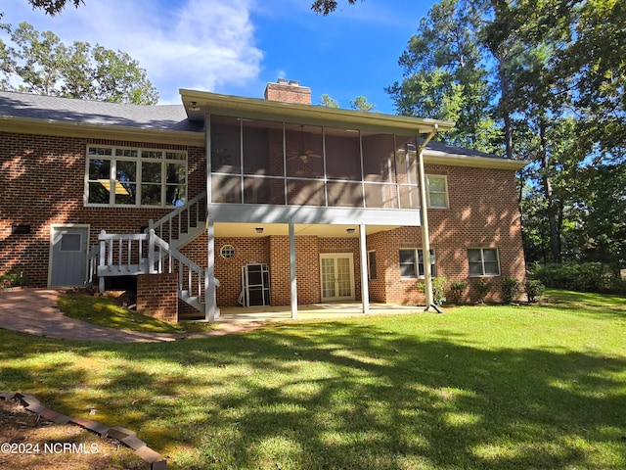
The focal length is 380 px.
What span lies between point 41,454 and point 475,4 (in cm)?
3341

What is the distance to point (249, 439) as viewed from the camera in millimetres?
2994

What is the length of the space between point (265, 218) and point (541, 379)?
6.95 metres

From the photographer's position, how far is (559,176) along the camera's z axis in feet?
79.2

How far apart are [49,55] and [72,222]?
69.4ft

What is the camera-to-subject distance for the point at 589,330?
870 centimetres

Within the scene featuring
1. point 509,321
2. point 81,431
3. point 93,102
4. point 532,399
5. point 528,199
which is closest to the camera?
point 81,431

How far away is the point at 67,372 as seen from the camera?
166 inches

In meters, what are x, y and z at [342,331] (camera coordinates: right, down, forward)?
(0.62, 2.00, 7.85)

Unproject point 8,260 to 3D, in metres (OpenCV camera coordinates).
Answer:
(-8.20, 0.70, 10.16)

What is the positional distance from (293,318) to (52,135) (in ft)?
28.3

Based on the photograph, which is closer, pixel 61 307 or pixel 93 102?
pixel 61 307

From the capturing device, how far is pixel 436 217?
47.5 ft

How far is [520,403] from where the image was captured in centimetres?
418

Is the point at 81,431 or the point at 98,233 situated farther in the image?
the point at 98,233

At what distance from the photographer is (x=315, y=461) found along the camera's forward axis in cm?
274

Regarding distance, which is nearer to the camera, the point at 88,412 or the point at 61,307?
the point at 88,412

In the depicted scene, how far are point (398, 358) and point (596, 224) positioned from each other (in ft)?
76.4

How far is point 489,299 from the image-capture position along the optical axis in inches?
574

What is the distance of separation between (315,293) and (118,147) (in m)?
8.03

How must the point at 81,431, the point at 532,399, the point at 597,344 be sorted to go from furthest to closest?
the point at 597,344 → the point at 532,399 → the point at 81,431

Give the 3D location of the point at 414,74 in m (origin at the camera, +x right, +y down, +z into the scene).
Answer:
(7.97, -12.59, 29.72)

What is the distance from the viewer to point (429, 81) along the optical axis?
1116 inches
